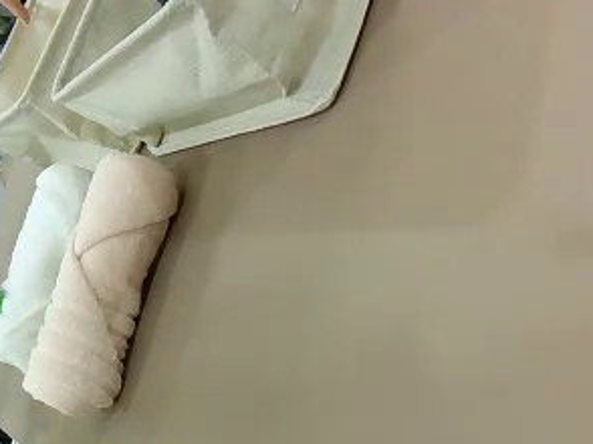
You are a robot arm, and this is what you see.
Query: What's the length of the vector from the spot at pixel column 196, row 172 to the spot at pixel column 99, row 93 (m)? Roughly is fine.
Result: Around 0.10 m
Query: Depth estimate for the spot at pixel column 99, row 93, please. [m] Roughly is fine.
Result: Around 0.58 m
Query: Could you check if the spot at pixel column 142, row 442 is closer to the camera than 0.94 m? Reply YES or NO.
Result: YES
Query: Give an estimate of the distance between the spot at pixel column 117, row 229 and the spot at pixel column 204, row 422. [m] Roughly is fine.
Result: Around 0.18 m
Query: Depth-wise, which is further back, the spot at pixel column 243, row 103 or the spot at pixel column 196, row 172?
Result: The spot at pixel column 196, row 172
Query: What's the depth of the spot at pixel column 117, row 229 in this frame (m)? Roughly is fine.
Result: Around 0.56 m
